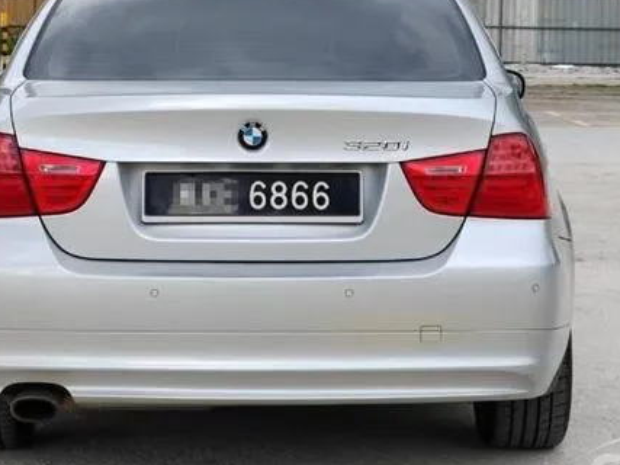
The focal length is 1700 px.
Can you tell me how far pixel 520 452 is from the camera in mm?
5316

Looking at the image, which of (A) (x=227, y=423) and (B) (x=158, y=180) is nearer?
(B) (x=158, y=180)

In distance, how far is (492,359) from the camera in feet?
15.0

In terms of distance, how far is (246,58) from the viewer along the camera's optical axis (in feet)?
16.7

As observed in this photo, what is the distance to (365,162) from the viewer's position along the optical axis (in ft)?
14.9

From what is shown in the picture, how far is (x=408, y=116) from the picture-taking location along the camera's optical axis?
4.57 metres

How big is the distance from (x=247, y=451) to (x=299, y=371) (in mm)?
928

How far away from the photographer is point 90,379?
4513 millimetres

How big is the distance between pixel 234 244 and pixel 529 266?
0.79 m

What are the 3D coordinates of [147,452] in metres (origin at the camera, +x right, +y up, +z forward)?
(-0.50, -0.68, 5.30)

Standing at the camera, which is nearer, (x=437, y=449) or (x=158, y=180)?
(x=158, y=180)

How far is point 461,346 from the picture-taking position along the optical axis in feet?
14.9

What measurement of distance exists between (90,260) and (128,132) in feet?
1.17

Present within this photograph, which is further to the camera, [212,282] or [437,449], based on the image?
[437,449]

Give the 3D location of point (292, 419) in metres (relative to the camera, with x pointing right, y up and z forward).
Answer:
(-0.06, -0.63, 5.75)

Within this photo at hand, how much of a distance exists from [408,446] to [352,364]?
99 centimetres

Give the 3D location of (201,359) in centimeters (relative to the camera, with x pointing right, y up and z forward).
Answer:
(-29, -33, 448)

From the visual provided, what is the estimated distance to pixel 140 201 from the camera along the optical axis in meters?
4.54

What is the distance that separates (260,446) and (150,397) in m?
0.96

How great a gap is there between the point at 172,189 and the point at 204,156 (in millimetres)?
131

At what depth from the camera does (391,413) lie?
5880 mm
